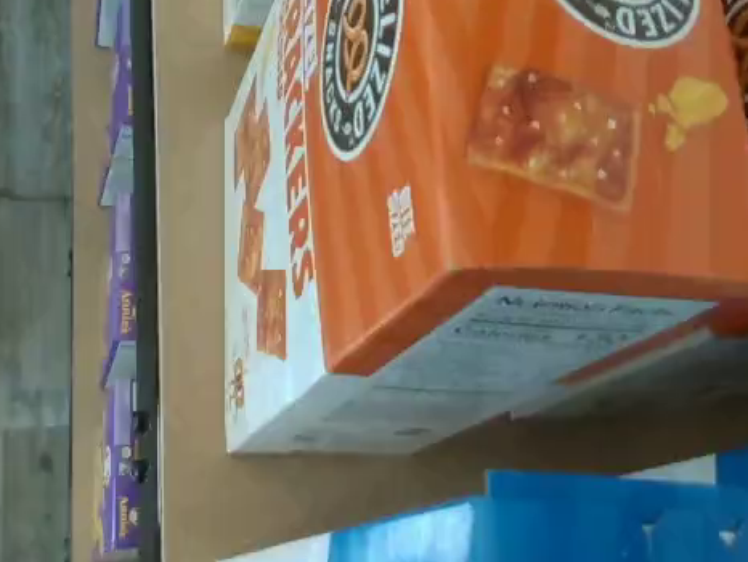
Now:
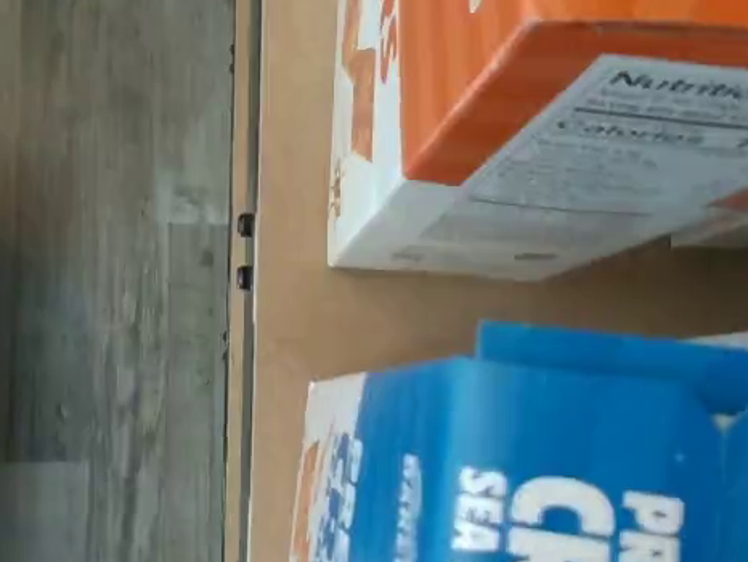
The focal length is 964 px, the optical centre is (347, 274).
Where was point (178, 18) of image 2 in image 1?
[14, 227]
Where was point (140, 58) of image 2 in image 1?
out of view
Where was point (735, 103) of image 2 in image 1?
[575, 313]
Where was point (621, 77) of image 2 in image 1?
[503, 299]
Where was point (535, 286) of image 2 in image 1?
[405, 459]
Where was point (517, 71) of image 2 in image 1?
[436, 297]
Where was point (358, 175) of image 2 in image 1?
[268, 371]
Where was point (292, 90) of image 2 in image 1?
[188, 300]
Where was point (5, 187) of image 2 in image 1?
out of view
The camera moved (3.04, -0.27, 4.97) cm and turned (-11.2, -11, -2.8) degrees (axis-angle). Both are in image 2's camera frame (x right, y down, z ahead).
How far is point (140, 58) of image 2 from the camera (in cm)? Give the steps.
Match in image 1: out of view, so can't triangulate
Depth by eye ≈ 105.8 cm
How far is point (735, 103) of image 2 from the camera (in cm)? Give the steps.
Match in image 1: (575, 313)
Lens distortion: small
Corrected for the turn = (575, 313) rotated by (11.2, 11, 2.8) degrees = (789, 136)
Disparity in x = 789 - 735 = 54 px
Pixels from centre = 789 - 347 = 442 px
Depth = (focal length · move right - pixels from centre · move ahead) / disparity = (964 · 3.04 - 442 · 4.97) / 54 = (2930.56 - 2196.74) / 54 = 733.82 / 54 = 13.6 cm
